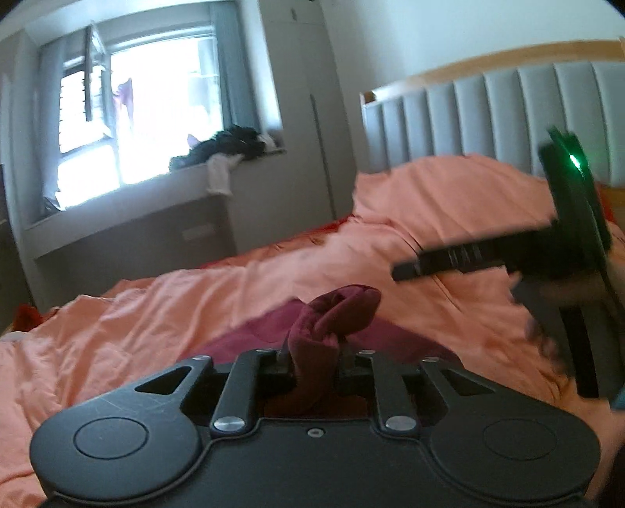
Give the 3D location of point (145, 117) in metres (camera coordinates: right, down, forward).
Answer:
(-1.488, -1.306, 1.952)

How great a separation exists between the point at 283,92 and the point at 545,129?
5.230 feet

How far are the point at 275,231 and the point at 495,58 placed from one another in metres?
1.612

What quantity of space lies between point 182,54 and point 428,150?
93.43 inches

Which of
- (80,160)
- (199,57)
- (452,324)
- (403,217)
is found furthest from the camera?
(199,57)

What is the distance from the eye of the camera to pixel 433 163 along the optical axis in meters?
0.747

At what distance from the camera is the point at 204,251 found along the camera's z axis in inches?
85.54

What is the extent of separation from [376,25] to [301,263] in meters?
1.730

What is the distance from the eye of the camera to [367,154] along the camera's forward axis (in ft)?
6.313

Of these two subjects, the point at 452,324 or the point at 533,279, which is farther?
the point at 452,324

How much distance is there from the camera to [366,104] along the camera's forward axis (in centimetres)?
143.0

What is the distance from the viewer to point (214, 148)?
1.616 metres

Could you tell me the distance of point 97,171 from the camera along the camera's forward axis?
1.725 metres

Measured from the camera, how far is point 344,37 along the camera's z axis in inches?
62.70

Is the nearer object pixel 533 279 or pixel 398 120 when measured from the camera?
pixel 533 279

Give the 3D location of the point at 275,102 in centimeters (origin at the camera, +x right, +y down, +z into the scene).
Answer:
(-27.6, -110.8, 170.4)

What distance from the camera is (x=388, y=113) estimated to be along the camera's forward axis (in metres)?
1.309

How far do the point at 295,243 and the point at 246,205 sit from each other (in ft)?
2.102

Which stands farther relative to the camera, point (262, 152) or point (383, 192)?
point (262, 152)

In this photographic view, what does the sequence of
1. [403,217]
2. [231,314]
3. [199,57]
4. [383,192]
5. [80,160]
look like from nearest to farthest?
[231,314] < [403,217] < [383,192] < [80,160] < [199,57]

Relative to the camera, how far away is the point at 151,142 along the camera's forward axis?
6.634 feet

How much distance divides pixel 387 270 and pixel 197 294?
381mm

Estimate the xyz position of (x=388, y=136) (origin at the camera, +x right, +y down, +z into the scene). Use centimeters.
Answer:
(36.8, -68.0, 136.4)
